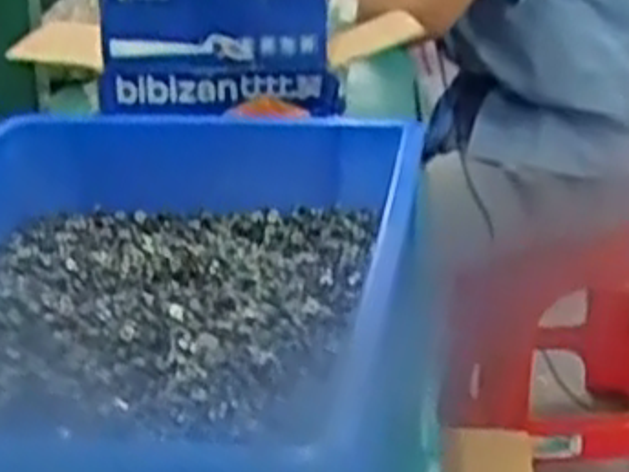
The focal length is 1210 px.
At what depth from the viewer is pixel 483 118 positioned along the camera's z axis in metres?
1.651

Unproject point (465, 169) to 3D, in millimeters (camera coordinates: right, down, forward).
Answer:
(204, -91, 1662)

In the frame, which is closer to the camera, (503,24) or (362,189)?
(362,189)

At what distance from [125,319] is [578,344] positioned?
59.86 inches

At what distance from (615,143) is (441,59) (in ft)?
0.837

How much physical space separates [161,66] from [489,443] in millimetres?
921

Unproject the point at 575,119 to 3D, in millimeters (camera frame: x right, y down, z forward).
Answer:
(339, -152, 1608)

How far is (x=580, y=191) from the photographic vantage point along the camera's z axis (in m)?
1.666

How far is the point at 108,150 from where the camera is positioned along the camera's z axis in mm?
835

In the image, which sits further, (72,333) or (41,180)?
(41,180)

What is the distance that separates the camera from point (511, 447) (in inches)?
64.27

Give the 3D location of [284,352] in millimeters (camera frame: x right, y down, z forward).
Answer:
(-15, 58, 599)

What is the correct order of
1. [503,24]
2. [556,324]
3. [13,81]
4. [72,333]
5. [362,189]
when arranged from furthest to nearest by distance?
[556,324]
[503,24]
[13,81]
[362,189]
[72,333]

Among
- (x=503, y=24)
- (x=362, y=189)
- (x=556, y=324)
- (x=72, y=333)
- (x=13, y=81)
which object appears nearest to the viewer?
(x=72, y=333)

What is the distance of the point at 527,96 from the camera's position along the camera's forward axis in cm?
159.6

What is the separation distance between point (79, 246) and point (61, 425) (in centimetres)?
23.8

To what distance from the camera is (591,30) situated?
1.558 m

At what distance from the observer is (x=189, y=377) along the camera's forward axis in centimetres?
56.4

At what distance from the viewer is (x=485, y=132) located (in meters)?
1.646

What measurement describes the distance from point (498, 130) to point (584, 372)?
64.2 cm

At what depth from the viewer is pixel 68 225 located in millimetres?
787

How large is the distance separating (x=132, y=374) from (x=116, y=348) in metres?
0.024
